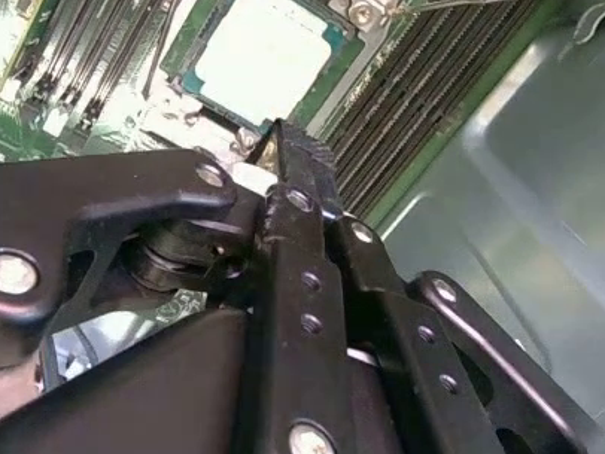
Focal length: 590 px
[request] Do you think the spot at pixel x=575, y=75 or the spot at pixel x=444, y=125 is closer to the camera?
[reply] I'd say the spot at pixel x=575, y=75.
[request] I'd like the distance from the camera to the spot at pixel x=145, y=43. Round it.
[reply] Somewhere near 0.22m.
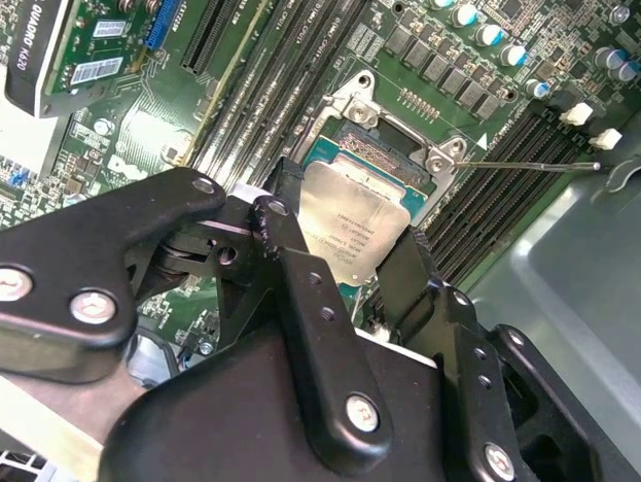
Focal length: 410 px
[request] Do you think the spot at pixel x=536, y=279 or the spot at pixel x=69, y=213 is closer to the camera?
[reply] I'd say the spot at pixel x=69, y=213.
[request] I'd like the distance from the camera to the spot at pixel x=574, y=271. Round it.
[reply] Somewhere near 0.19m.
